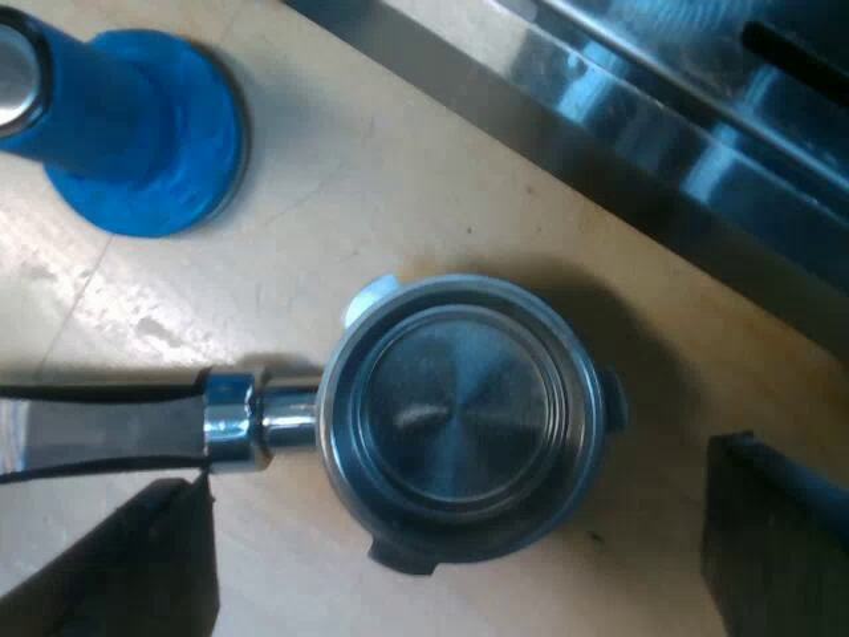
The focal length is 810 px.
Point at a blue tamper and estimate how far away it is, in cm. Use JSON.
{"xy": [130, 118], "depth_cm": 16.7}
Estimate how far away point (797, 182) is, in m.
0.143
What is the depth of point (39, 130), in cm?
14.2
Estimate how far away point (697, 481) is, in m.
0.201
